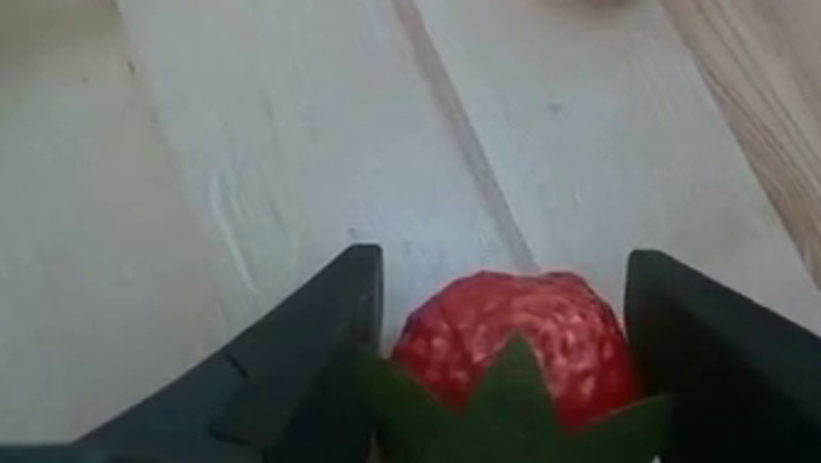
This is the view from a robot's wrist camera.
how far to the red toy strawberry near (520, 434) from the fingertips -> about 1.1in
